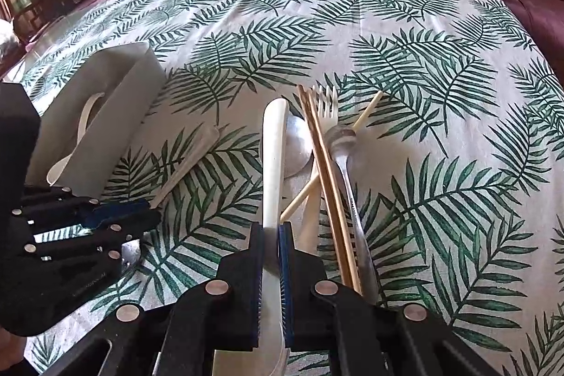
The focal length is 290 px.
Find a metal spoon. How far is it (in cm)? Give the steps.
Pixel: (299, 144)
Edges: (297, 173), (300, 117)
Size in pixels = √((300 - 297)² + (173 - 117)²) = 56 px
Actual size ≈ 4.6 cm
Distance from the camera = focal length × actual size / size in pixels = 290 × 4.6 / 56 = 23.8 cm
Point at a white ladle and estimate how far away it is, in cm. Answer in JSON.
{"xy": [85, 117], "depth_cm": 28.5}
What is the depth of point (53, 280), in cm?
10.1
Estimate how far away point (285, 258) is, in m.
0.10
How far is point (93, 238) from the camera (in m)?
0.14
